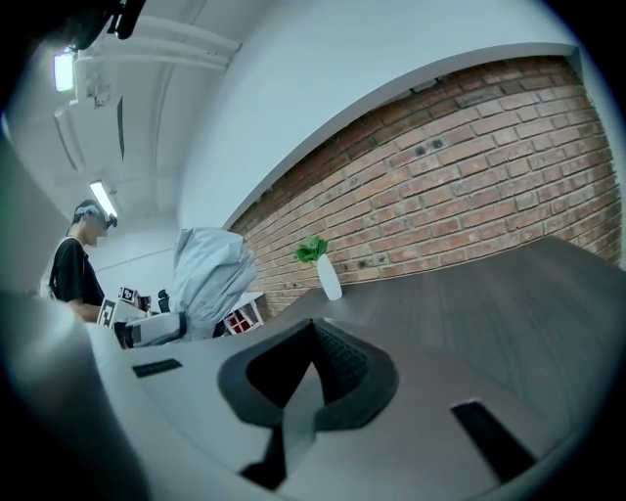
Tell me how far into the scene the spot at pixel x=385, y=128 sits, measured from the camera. ~17.9 inches.
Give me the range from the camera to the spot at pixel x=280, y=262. ~40.2 inches.
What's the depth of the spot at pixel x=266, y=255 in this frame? ~43.4 inches.
